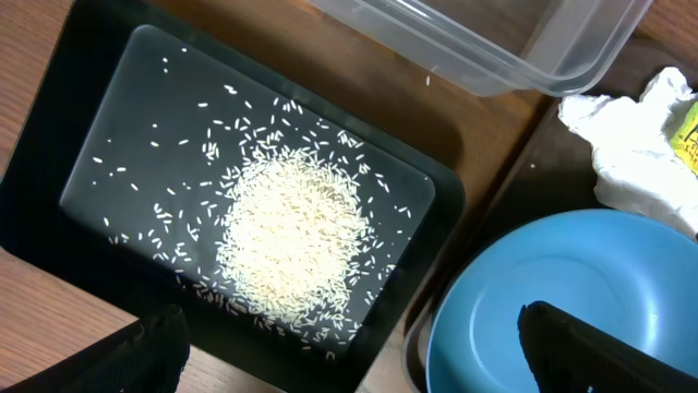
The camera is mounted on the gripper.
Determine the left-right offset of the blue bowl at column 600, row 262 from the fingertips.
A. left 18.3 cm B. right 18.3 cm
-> B. right 18.3 cm
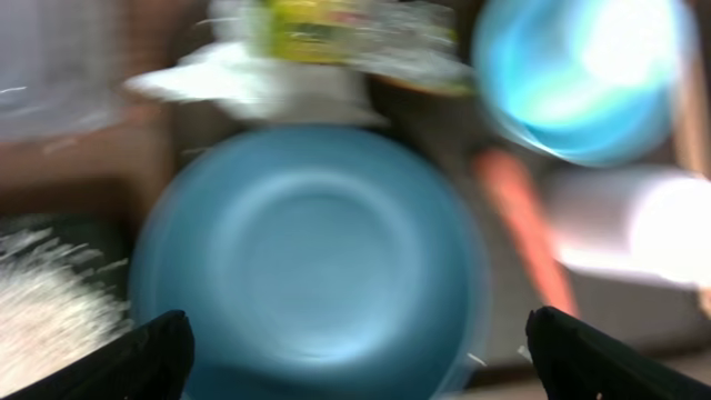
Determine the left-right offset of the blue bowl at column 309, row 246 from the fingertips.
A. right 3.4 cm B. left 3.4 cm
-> B. left 3.4 cm
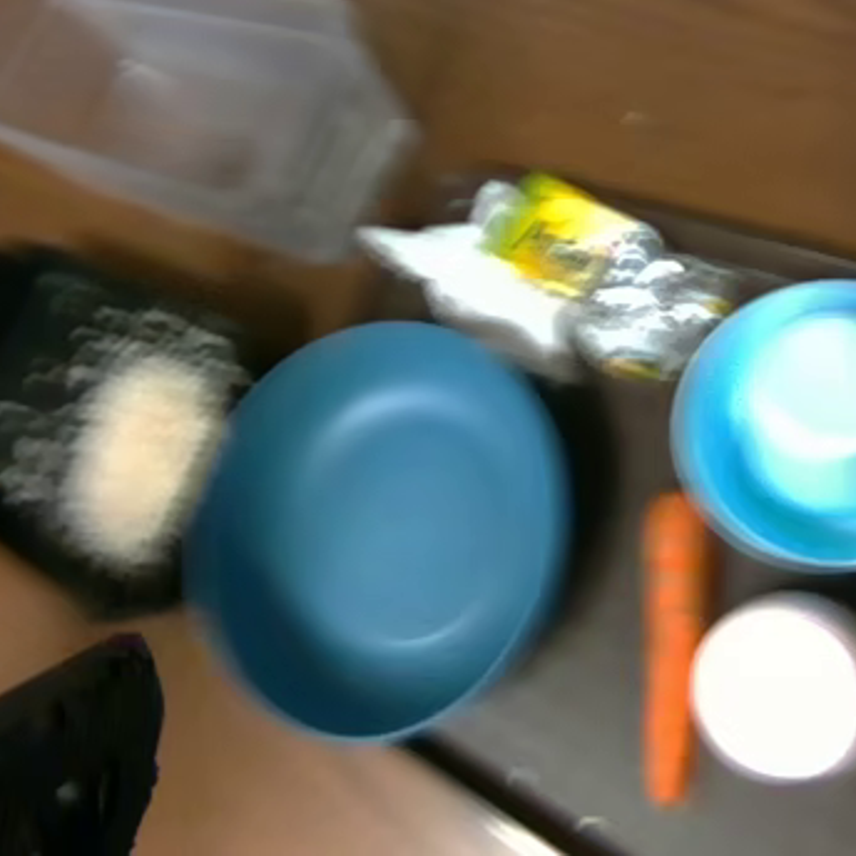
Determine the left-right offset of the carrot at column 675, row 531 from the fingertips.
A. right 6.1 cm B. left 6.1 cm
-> A. right 6.1 cm
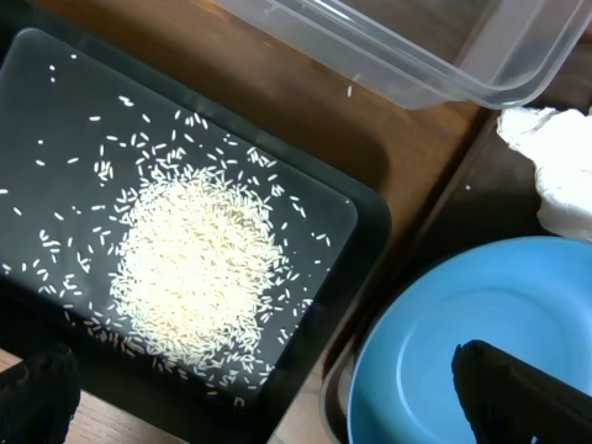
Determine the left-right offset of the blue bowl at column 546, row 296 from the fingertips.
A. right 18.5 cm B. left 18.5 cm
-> A. right 18.5 cm
